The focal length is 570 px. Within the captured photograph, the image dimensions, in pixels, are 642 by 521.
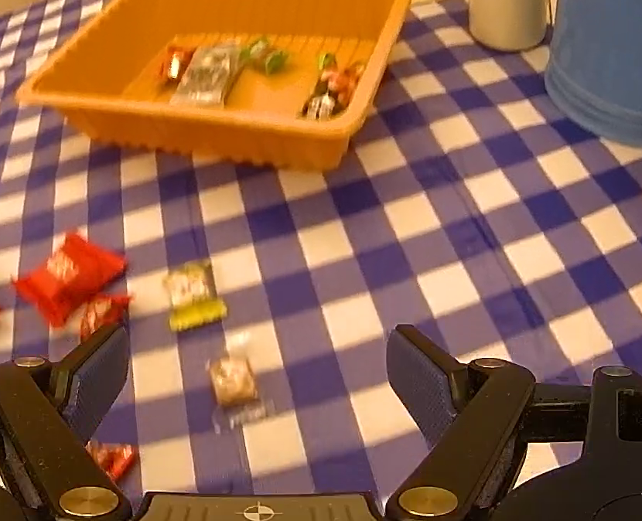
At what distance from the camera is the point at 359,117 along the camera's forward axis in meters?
0.307

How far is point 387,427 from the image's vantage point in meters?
0.270

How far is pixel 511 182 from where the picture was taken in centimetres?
35.1

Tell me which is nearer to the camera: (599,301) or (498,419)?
(498,419)

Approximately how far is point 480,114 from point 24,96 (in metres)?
0.335

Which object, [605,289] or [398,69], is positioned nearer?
[605,289]

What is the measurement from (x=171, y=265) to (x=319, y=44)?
0.241 meters

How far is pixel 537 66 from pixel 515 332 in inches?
9.40

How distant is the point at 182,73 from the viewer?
45.7 centimetres

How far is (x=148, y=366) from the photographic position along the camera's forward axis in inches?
12.10

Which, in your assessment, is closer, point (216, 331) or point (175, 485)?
point (175, 485)

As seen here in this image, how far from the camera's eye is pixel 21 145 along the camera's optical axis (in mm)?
448

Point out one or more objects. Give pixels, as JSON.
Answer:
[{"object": "clear-wrapped brown candy", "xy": [231, 380]}]

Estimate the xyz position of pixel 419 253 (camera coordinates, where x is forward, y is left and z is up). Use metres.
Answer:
(0.329, -0.056, 0.003)

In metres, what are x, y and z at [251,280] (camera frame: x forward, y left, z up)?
(0.334, 0.040, -0.012)

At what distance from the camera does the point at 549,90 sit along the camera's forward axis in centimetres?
39.4

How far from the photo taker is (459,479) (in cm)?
6.7

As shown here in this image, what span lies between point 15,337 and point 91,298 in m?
0.058
